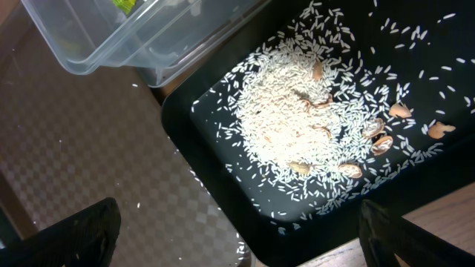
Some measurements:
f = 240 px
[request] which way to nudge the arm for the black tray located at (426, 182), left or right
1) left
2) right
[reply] 2)
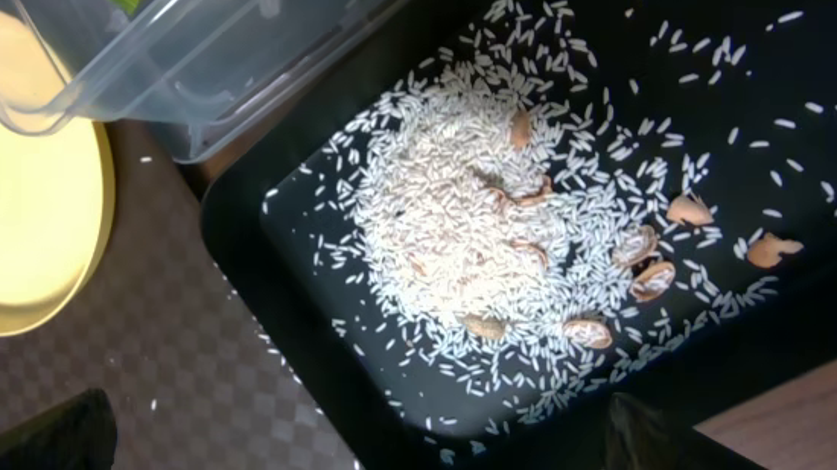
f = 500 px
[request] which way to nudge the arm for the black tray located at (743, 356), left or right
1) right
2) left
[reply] 1)
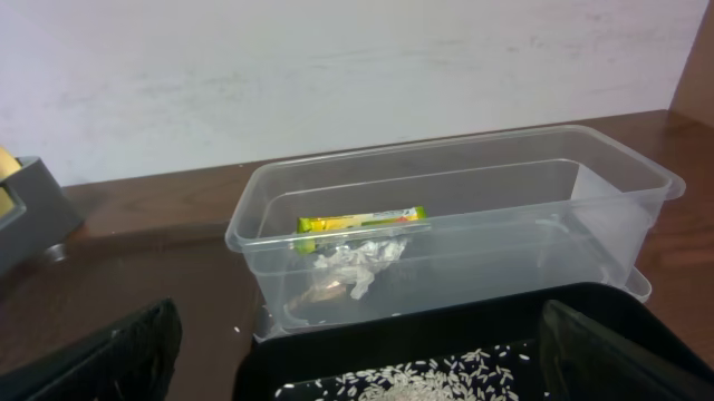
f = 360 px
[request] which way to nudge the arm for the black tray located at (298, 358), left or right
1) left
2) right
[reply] 1)
